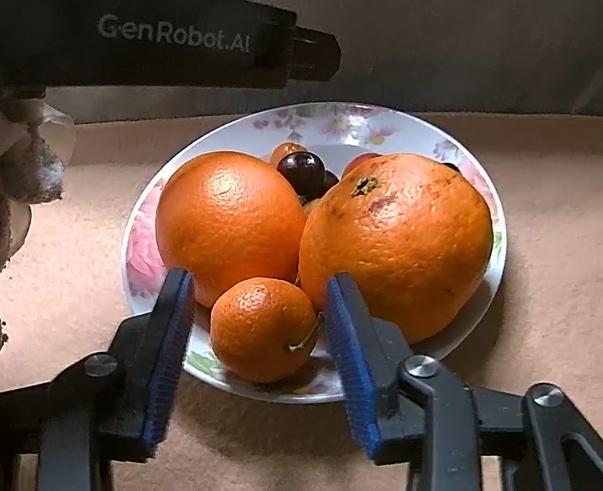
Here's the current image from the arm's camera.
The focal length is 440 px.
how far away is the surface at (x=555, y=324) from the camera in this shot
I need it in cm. 17.3 centimetres.
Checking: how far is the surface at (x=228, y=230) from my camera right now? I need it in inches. 6.2 inches.
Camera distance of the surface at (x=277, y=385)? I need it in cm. 15.0 centimetres.
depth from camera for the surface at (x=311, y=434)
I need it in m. 0.159 metres.
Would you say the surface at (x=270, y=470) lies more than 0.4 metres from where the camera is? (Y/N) N.
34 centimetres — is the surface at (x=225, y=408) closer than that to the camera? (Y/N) Y.
